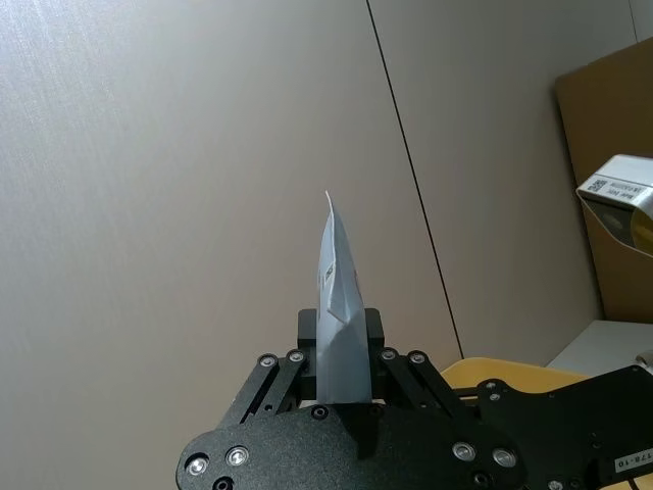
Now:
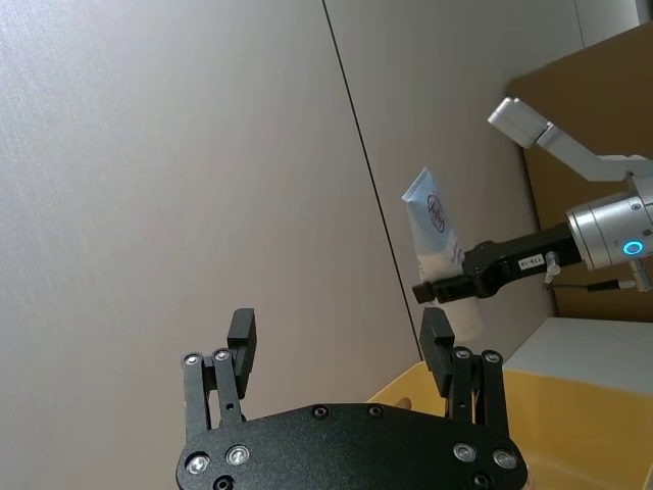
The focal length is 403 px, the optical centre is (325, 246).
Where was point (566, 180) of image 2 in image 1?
hidden
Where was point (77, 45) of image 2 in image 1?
[149, 63]
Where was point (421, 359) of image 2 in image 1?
[463, 358]
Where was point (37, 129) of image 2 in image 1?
[116, 140]
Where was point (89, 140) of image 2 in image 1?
[159, 149]
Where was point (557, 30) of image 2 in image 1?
[606, 24]
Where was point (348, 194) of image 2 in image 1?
[392, 196]
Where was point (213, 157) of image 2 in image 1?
[267, 163]
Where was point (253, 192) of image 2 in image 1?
[303, 195]
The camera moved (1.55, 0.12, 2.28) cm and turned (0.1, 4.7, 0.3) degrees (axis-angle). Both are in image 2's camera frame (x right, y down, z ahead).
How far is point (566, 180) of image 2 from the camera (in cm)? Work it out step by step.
Match in image 1: hidden, so can't triangulate
Estimated depth ~ 74.8 cm
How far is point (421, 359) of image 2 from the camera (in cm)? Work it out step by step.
Match in image 1: (463, 358)
Lens distortion: small
Without the rotation = (463, 358) rotated by (-0.1, -4.7, -0.3) degrees = (428, 355)
Shift in x = 428 - 421 = 7 px, too small to triangulate
Estimated depth ~ 60.8 cm
